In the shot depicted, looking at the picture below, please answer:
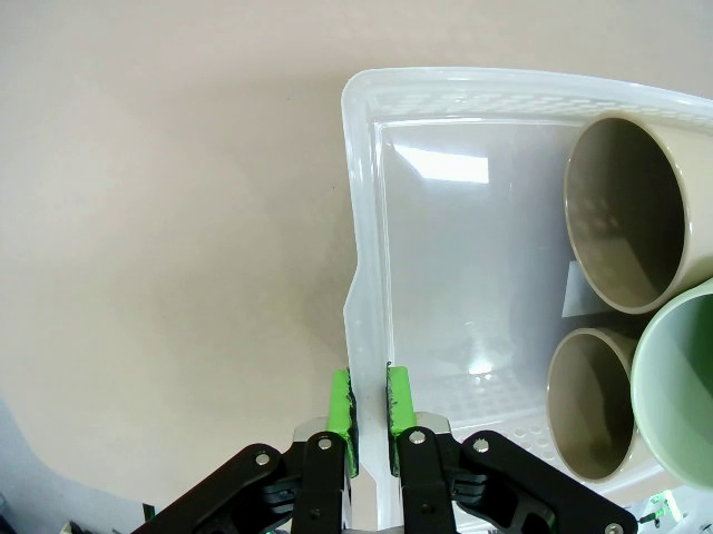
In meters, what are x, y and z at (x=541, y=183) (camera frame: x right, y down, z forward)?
(0.097, -0.047, 0.192)

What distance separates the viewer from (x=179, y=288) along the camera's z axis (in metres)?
0.24

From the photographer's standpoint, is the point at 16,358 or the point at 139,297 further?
the point at 16,358

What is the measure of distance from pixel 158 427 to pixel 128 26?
301mm

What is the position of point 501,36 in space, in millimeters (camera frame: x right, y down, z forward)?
(76, -123, 176)

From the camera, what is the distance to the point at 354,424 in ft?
0.41

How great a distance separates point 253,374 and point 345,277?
0.10 m

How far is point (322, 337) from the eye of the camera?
0.25 m

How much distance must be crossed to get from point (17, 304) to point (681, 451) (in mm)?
459

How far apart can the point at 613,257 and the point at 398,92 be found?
0.435ft

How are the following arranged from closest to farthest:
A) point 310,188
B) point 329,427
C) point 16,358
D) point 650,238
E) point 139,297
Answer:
point 329,427
point 650,238
point 310,188
point 139,297
point 16,358

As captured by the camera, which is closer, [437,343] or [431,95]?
[431,95]

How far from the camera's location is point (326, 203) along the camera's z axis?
0.22 m

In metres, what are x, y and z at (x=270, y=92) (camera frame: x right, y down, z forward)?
(-0.045, -0.095, 0.196)

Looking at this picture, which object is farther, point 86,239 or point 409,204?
point 86,239

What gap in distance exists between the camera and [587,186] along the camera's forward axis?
172 mm

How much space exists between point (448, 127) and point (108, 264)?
0.23 m

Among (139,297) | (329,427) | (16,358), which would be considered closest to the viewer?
(329,427)

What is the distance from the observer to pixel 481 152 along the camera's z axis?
0.19 metres

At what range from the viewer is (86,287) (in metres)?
0.25

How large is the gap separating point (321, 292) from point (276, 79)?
0.12 m

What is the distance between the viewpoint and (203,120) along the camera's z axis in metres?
0.20

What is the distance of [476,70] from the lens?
11.1cm
